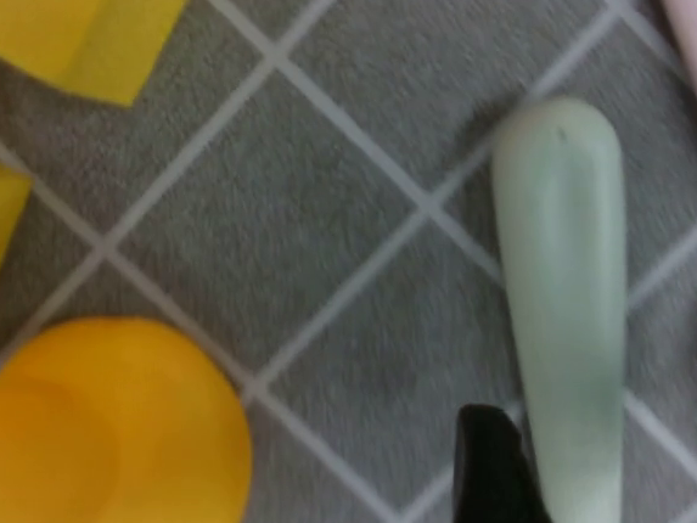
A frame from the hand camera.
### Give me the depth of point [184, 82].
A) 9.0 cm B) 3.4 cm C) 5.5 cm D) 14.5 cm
D

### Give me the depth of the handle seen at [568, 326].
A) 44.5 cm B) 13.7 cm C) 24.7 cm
B

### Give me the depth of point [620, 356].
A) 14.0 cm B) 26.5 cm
A

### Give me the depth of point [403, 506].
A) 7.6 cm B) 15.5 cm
B

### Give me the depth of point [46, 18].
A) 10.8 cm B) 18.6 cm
A

